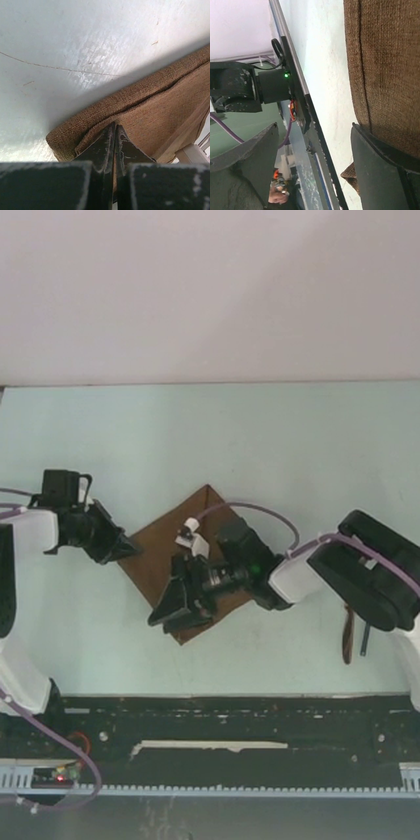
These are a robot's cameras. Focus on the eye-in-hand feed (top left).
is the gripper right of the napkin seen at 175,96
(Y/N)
N
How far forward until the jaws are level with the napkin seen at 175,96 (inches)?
Approx. 1.3 inches
